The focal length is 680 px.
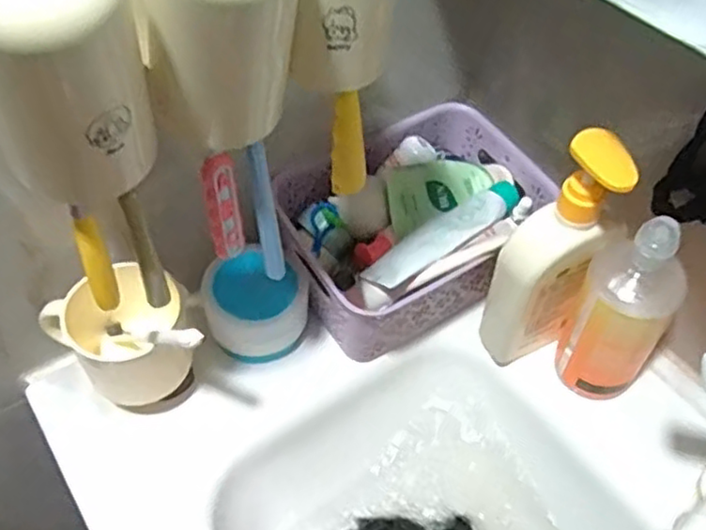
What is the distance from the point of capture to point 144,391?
21.31 inches

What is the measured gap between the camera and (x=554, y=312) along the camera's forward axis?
57.0cm

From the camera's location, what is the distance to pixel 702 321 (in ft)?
1.878

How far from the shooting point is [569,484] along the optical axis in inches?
23.76

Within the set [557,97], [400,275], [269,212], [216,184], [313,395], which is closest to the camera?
[216,184]

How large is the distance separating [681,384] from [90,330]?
496 millimetres

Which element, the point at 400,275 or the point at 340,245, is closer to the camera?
the point at 400,275

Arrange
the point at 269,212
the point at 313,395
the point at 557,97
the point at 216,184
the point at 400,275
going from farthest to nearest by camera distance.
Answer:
the point at 557,97, the point at 313,395, the point at 400,275, the point at 269,212, the point at 216,184

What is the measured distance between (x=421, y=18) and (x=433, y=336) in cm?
28.7

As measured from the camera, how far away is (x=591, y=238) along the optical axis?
1.625 ft

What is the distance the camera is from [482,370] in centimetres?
64.0

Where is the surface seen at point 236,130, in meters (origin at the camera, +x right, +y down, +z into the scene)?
(-0.058, -0.067, 0.339)

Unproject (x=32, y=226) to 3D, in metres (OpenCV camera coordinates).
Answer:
(-0.252, -0.031, 0.534)

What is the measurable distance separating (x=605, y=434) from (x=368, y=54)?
41.9cm

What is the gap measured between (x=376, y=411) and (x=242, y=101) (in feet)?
1.252

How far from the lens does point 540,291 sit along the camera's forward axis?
1.736 ft

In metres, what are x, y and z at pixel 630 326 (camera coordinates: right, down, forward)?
(0.210, 0.047, 0.513)

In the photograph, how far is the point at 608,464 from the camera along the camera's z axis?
592mm

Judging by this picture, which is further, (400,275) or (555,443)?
(555,443)

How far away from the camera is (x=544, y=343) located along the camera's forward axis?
60.8cm

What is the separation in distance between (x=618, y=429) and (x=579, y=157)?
273 mm

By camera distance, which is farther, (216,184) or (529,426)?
(529,426)

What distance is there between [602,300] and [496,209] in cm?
12.7
